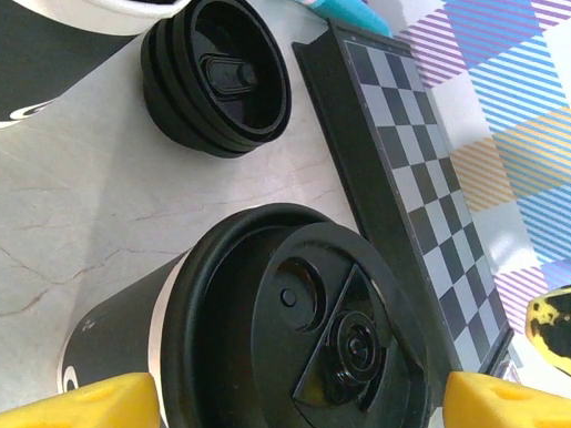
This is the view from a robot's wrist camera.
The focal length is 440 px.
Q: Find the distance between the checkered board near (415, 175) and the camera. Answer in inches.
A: 16.1 inches
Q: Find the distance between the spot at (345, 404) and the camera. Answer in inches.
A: 4.3 inches
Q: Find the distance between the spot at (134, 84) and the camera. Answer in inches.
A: 10.0 inches
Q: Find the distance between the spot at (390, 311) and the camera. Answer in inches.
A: 5.2 inches
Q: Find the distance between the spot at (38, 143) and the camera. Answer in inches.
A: 8.0 inches
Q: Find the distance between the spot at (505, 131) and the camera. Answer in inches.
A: 21.0 inches
